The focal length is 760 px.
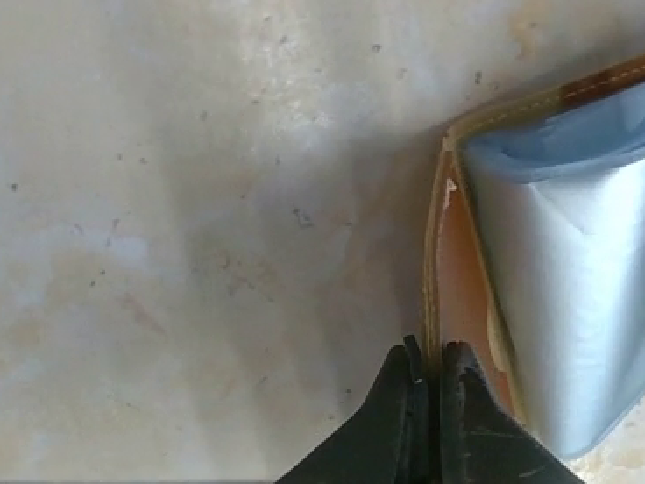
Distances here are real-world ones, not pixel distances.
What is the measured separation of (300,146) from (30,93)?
2.05 inches

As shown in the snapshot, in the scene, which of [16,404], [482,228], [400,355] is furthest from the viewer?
[482,228]

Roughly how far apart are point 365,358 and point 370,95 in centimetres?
6.4

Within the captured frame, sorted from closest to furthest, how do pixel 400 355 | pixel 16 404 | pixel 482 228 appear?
1. pixel 400 355
2. pixel 16 404
3. pixel 482 228

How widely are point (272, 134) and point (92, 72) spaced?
3.6 cm

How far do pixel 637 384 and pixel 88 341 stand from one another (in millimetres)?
138

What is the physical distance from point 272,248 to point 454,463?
0.091 m

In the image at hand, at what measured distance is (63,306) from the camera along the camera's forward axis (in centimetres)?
15.4

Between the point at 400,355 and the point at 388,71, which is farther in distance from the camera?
the point at 388,71

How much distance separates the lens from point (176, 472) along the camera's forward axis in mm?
175

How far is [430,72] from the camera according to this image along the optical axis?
17.3 cm

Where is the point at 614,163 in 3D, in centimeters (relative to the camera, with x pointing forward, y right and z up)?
(16.0, 6.4, 1.7)

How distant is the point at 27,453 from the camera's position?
0.524 ft

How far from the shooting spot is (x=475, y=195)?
17.4 cm

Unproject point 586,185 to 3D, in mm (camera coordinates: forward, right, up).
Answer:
(160, 58, 13)

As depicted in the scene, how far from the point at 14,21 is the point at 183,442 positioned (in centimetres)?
9.2

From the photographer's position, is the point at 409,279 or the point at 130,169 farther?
the point at 409,279

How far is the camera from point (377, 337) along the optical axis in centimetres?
18.8

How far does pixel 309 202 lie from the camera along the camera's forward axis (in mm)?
170

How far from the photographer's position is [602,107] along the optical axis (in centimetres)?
17.4

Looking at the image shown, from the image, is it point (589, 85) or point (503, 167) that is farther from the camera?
point (589, 85)

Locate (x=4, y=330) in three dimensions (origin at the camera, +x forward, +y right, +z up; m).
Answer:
(0.151, -0.059, -0.017)

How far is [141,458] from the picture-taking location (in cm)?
17.0
